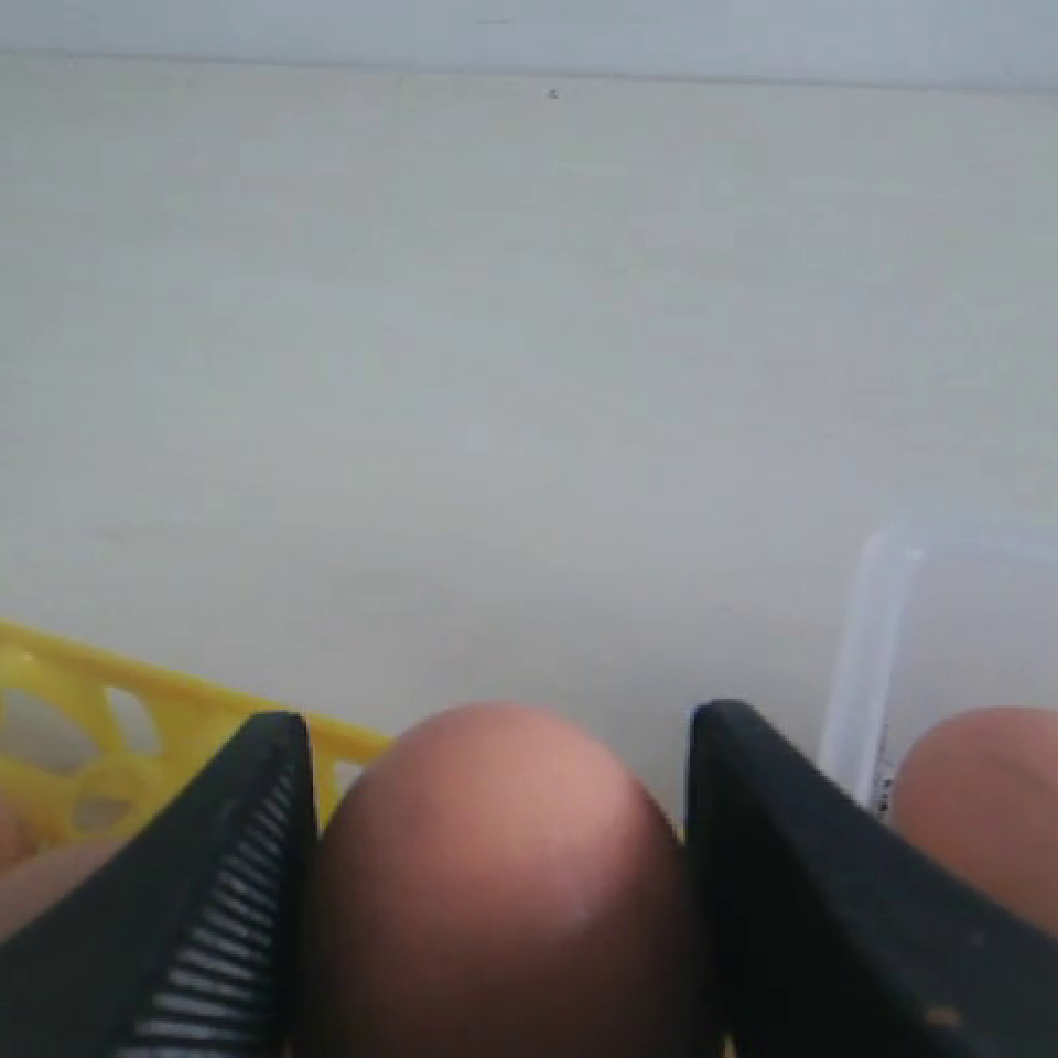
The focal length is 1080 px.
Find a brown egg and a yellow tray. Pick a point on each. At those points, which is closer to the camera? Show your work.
Brown egg: pixel (499, 902), depth ≈ 9.1 cm
Yellow tray: pixel (150, 726), depth ≈ 19.3 cm
Compare the depths: 9.1 < 19.3
Closer to the camera: brown egg
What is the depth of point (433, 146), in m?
0.35
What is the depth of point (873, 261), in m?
0.28
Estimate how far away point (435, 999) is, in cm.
8.8
